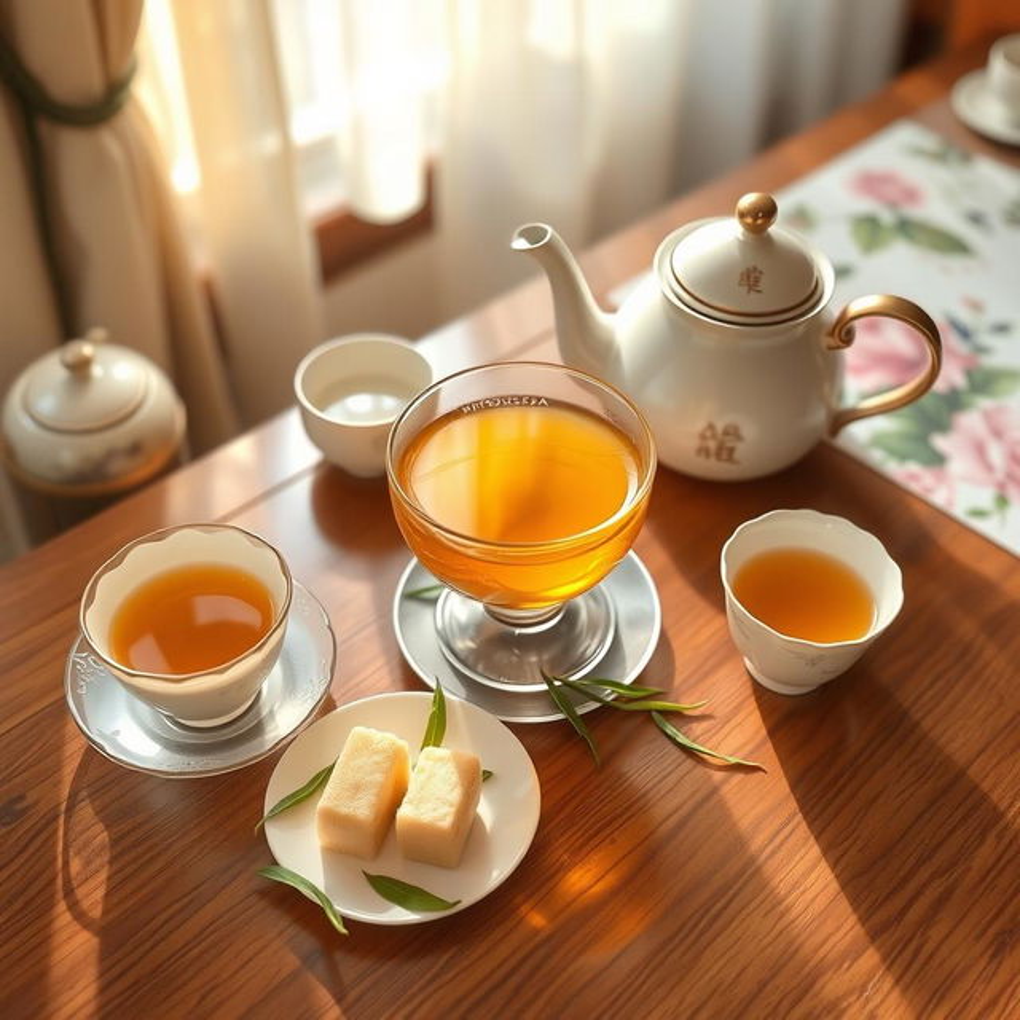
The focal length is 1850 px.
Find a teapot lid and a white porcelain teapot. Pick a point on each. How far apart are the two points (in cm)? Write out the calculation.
Teapot lid: pixel (745, 266), depth: about 86.3 cm
White porcelain teapot: pixel (729, 340), depth: about 87.0 cm
Offset in the image plane: about 3.4 cm
Depth offset = 87.0 - 86.3 = 0.7 cm
Distance = sqrt(offset in the image plane^2 + depth offset^2) = sqrt(3.4^2 + 0.7^2) = 3.5 cm
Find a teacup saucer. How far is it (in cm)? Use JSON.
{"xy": [528, 702], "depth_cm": 84.1}
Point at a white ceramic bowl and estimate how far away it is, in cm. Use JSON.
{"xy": [168, 555], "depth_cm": 83.3}
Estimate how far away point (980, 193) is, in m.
1.149
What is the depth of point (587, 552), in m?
0.787
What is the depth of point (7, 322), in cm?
111.0
